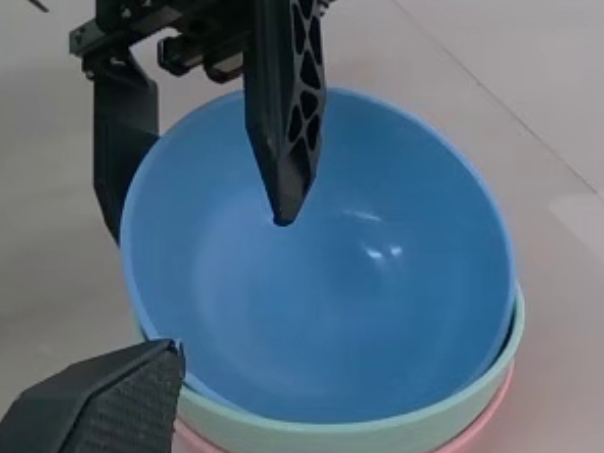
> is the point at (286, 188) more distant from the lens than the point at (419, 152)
nope
